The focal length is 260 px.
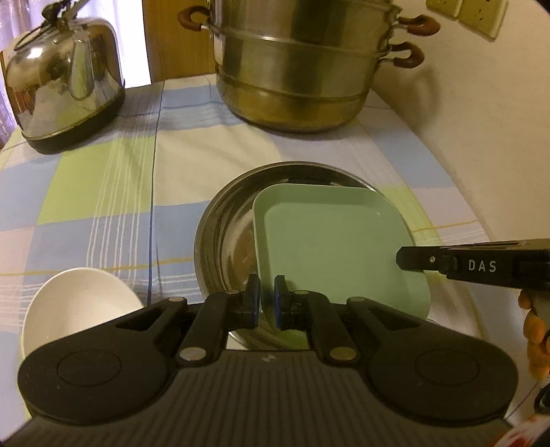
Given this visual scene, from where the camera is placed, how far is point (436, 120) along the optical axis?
0.371 metres

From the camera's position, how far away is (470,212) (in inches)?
12.32

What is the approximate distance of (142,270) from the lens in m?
0.225

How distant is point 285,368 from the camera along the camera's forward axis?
0.180ft

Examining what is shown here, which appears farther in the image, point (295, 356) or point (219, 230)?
point (219, 230)

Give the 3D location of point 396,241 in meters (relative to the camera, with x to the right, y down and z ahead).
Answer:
(0.111, 0.020, 0.201)

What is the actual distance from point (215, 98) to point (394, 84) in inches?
14.87

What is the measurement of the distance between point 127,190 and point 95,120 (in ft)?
0.538

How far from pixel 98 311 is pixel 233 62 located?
32.0 centimetres

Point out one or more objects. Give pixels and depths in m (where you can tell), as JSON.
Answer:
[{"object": "cream wall", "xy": [481, 120]}, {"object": "white bowl", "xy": [79, 306], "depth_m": 0.156}, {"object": "steel kettle", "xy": [65, 79]}, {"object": "round steel bowl", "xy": [223, 234], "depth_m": 0.231}, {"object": "square green plate", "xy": [330, 248], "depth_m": 0.190}, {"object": "large stacked steamer pot", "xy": [299, 58], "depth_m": 0.258}]

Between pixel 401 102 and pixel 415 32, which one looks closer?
pixel 415 32

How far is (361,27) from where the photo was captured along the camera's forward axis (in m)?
0.224

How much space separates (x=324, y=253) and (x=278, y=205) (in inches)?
2.13

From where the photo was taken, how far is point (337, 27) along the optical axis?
0.733 feet

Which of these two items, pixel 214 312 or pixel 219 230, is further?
pixel 219 230

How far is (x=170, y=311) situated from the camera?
0.267 ft

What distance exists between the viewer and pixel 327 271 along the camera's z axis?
0.177m

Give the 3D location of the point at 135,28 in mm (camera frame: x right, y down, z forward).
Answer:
(-261, -373, 350)
